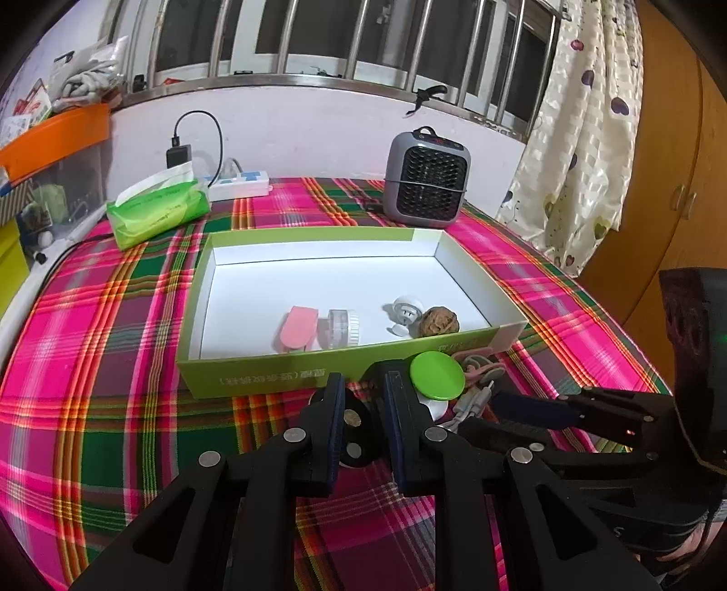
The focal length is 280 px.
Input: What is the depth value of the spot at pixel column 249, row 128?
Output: 43.3 centimeters
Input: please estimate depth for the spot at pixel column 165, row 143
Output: 37.9 centimeters
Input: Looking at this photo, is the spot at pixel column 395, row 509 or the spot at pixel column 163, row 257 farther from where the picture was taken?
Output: the spot at pixel column 163, row 257
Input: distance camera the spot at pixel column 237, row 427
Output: 13.4 centimeters
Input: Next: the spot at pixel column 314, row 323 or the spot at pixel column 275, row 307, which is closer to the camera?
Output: the spot at pixel column 314, row 323
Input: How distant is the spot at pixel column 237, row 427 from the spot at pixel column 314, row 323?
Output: 7.8 centimeters
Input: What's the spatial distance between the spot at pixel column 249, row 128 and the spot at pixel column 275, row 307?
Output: 44.5 centimeters
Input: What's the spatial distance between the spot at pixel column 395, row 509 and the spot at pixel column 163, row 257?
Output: 30.4 centimeters
